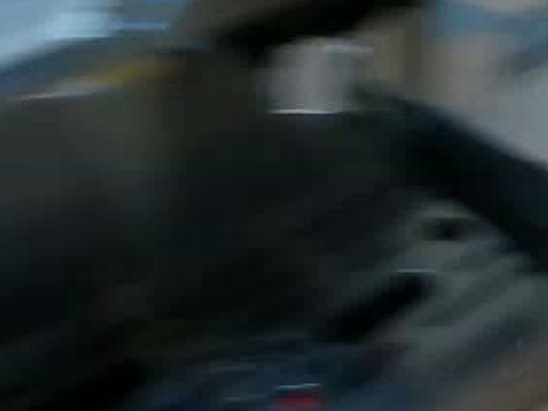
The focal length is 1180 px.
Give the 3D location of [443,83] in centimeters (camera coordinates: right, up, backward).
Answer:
(8.7, 6.4, -61.2)

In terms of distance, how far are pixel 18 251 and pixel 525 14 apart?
0.410 meters

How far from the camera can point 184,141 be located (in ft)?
1.548

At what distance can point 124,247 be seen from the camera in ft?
1.561

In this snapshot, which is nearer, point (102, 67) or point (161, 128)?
point (102, 67)

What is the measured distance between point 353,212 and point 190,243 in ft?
0.242

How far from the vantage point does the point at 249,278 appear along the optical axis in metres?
0.486

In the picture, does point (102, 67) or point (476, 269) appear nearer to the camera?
point (102, 67)

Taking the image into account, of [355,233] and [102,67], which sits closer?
[102,67]

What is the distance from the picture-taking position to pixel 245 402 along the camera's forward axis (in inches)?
16.82

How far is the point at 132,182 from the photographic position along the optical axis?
1.520 feet

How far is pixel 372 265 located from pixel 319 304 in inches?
1.31

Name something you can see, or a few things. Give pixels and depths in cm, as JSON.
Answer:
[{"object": "drip tray", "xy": [347, 402], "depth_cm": 42.7}, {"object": "espresso machine", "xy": [73, 108], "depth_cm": 43.0}]

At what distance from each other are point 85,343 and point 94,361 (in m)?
0.010

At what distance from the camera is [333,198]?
53.1cm

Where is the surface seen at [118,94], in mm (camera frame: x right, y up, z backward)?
(-55, 40, -440)

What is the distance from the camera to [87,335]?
18.12 inches

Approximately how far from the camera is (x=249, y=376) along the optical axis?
43.9 cm
